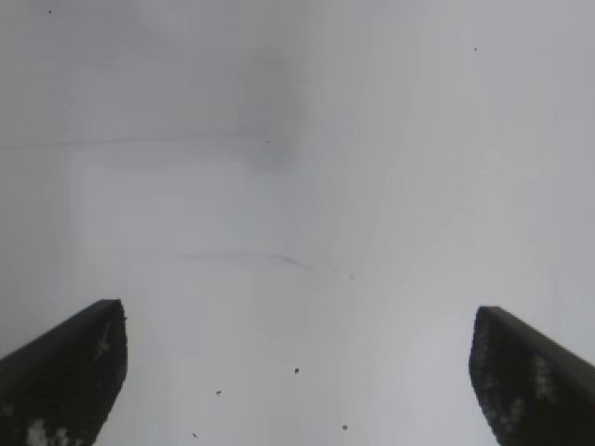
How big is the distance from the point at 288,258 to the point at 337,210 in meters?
0.039

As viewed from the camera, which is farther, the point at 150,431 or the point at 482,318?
the point at 150,431

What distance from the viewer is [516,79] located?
0.869 feet

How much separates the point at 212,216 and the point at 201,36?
0.327ft

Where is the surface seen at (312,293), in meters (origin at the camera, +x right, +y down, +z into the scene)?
(0.007, 0.046, 0.273)

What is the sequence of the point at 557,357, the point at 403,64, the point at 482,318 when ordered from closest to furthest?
the point at 557,357 < the point at 482,318 < the point at 403,64

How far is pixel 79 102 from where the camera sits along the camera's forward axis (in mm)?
268

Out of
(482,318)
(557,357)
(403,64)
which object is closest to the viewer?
(557,357)

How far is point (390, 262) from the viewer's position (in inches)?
10.68

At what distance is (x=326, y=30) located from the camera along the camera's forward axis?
0.864 ft

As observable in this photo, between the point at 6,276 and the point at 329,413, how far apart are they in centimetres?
20.1

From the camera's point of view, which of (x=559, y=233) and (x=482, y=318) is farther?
(x=559, y=233)

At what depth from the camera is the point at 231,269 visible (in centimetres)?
27.2

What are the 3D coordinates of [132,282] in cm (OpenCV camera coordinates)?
(-9.6, 4.0, 27.4)

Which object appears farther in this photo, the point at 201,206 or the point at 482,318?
the point at 201,206

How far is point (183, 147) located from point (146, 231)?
5.3 cm

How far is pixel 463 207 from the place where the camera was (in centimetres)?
26.9

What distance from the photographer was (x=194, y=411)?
27.9cm

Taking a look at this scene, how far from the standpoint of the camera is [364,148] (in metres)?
0.268

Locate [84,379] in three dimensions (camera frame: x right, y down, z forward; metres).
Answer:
(-0.045, 0.035, 0.100)

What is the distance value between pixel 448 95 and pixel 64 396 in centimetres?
23.7

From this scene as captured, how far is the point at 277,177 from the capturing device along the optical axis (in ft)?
0.882

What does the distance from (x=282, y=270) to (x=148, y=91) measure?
125 mm
